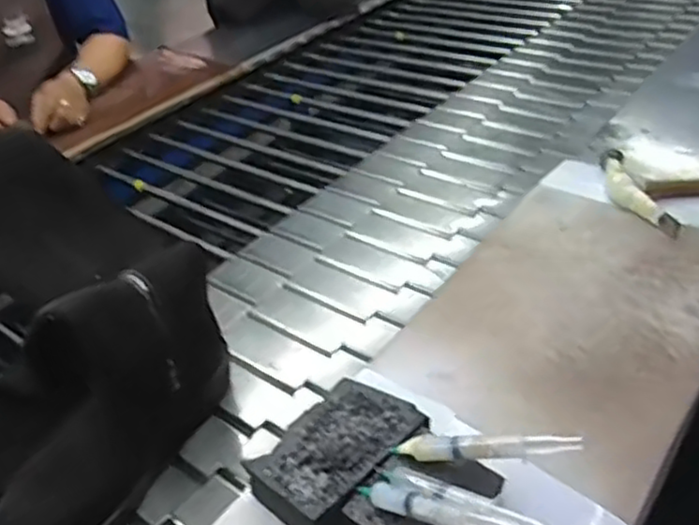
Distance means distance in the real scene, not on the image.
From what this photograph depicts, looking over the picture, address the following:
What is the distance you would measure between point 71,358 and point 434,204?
57.1cm

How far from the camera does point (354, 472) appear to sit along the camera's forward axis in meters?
0.547

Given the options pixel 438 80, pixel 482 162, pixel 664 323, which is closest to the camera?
pixel 664 323

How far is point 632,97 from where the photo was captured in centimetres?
123.3

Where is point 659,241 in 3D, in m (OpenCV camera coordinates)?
(0.339, -0.025, 0.806)

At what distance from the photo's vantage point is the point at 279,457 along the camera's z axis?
560 millimetres

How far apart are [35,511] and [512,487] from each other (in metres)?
0.386

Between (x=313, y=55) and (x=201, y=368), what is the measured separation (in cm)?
103.3

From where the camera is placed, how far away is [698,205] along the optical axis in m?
0.849

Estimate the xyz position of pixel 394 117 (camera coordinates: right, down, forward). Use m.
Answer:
(0.078, -0.258, 1.252)

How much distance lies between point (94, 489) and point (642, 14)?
148.0 cm

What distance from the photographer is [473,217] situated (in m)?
0.971

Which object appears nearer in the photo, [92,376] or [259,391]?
[92,376]

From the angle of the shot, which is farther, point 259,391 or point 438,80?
point 438,80

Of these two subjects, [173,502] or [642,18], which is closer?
[173,502]

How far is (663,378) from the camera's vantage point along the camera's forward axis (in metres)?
0.655

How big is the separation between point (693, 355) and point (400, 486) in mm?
321

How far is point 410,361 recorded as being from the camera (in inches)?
28.88

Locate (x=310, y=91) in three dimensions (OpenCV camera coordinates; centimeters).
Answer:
(-7.9, -34.5, 140.3)

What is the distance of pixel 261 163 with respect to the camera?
1.152m

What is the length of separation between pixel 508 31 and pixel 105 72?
35.44 inches

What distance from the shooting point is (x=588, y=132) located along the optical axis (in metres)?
1.125

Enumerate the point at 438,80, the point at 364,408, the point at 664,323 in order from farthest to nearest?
the point at 438,80, the point at 664,323, the point at 364,408
